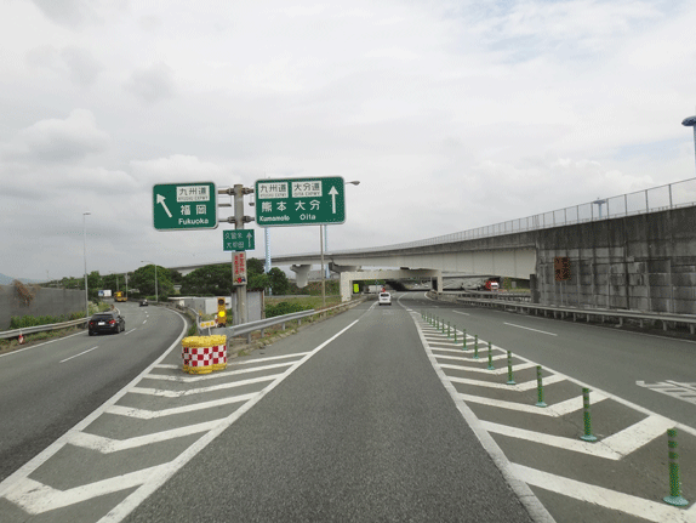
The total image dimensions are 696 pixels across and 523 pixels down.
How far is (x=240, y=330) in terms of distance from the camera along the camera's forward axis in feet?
53.9

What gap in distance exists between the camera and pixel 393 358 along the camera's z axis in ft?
46.8

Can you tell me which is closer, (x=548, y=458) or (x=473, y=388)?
(x=548, y=458)

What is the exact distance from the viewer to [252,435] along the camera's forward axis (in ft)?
22.5

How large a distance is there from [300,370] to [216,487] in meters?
7.34

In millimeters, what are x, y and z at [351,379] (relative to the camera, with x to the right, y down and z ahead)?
(61, 2663, 11007)

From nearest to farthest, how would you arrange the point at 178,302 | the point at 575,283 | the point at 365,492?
1. the point at 365,492
2. the point at 575,283
3. the point at 178,302

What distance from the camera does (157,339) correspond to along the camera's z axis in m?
23.6

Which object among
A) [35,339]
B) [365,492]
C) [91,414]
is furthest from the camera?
[35,339]

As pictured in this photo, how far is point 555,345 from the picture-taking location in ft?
55.3

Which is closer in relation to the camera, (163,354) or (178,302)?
(163,354)

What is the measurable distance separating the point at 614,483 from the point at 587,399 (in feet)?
4.54

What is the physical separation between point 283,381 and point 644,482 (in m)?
7.30

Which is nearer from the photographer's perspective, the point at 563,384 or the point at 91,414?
the point at 91,414

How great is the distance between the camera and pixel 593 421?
24.4 ft

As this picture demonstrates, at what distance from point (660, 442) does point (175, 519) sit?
19.8 ft

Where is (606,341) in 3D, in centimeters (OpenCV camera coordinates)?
(919, 285, 1758)

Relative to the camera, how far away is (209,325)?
20.7 meters

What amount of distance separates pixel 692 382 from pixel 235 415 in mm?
9147

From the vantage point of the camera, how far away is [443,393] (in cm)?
937

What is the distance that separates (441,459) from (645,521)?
6.81ft

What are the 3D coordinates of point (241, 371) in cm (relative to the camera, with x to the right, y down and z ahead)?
(-272, 283, 1239)

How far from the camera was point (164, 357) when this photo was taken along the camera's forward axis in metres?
16.1
